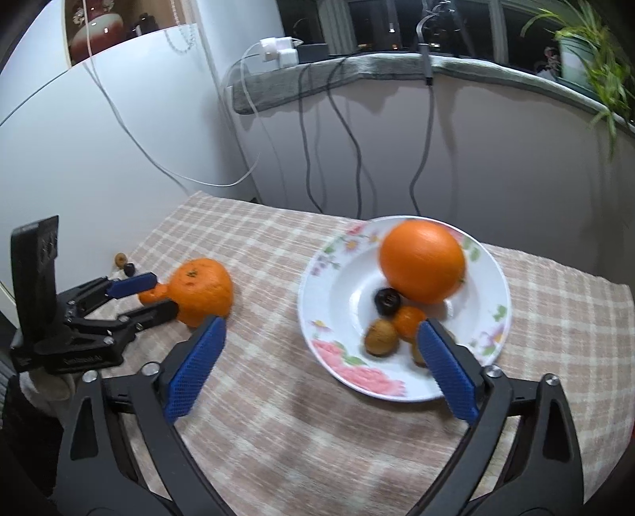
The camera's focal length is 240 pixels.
> If I'm looking through this camera, how far away is the spot at pixel column 342, row 129?
1: 243 millimeters
2: 411 millimeters
3: 143 millimeters
2
> Give the depth of the spot at pixel column 268, row 278 relative to the camera.
1: 1000 millimeters
2: 266 millimeters
3: 516 millimeters
4: 137 millimeters
2
> Measure how far the spot at pixel column 247, row 99 and the spot at pixel column 463, row 133 are from each other.
1: 424 millimeters
2: 929 millimeters
1
> Range to the spot at pixel column 463, row 133?
1: 305 millimeters
2: 467 millimeters
1
> For the spot at pixel column 350, row 294 and the spot at pixel column 284, row 393, whose distance to the camera is larger?
1: the spot at pixel column 350, row 294
2: the spot at pixel column 284, row 393
1
> The spot at pixel column 267, row 211 and the spot at pixel column 284, row 393: distance?
1: 503 millimeters
2: 68 millimeters
3: 133 millimeters
4: 258 millimeters
4
